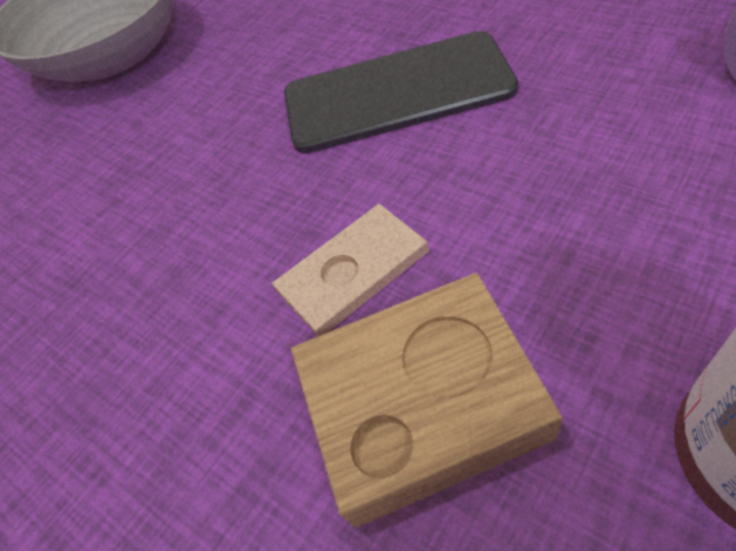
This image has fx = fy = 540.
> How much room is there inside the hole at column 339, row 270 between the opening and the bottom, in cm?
0.6 cm
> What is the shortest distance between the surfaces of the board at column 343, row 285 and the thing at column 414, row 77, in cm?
6.2 cm
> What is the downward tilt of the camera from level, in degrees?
53°
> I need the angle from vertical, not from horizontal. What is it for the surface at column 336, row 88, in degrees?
90°
